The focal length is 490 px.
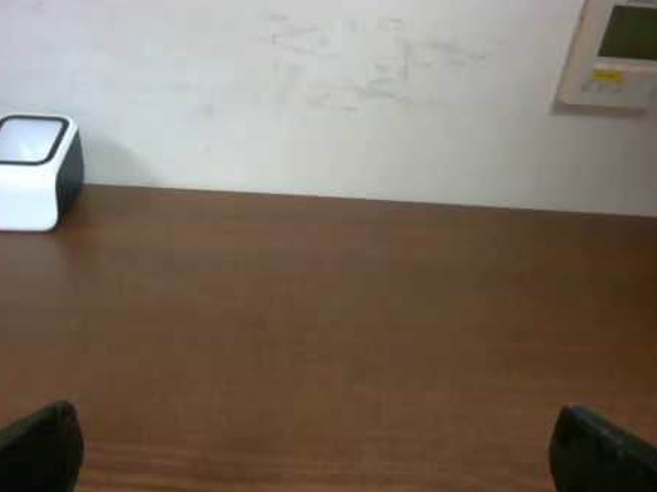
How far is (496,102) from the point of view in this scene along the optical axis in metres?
0.591

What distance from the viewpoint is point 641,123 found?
615mm

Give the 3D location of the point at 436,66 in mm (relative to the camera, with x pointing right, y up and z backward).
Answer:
(125, 208, -567)

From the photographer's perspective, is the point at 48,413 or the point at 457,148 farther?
the point at 457,148

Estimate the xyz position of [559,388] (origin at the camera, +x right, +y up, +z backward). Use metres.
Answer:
(0.169, -0.105, -0.357)

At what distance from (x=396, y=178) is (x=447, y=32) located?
0.179 metres

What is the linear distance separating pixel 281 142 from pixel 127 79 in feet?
0.623

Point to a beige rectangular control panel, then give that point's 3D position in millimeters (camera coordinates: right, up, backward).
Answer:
(654, 46), at (379, 232, -572)

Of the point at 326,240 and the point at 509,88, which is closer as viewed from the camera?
the point at 326,240

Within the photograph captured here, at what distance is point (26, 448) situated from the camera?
0.075 meters

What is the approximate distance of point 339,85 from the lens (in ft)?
1.868

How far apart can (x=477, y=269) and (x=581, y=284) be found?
105 mm

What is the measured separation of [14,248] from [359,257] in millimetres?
339

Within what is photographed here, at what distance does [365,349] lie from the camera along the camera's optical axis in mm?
375

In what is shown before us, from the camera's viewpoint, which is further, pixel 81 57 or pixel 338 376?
pixel 81 57

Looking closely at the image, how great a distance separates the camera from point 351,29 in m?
0.541

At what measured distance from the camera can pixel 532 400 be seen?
0.345 meters

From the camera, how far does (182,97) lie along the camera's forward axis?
0.563m
